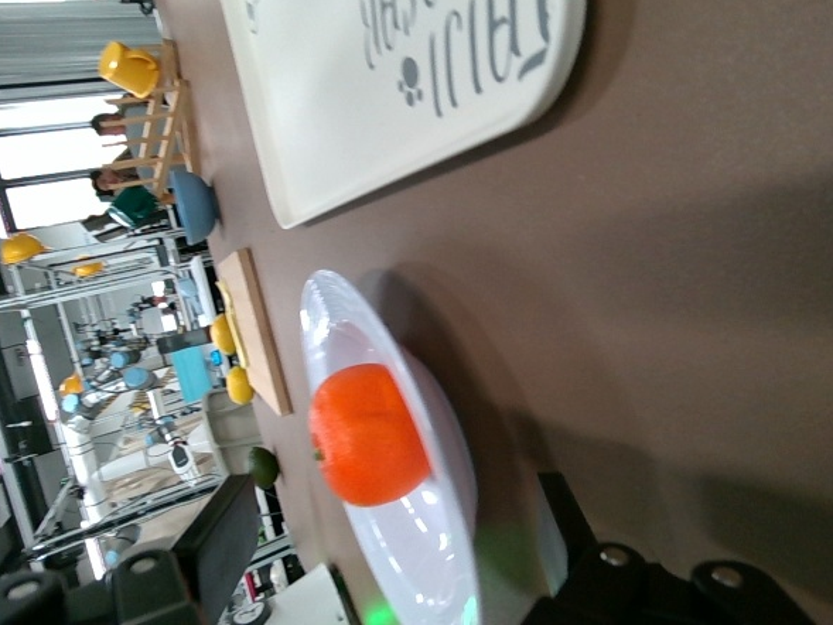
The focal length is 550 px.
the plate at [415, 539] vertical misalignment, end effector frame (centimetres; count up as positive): -11.1
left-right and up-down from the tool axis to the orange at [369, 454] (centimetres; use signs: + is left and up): 1.8, -3.3
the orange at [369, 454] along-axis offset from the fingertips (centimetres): 9.8
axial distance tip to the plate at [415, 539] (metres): 0.154
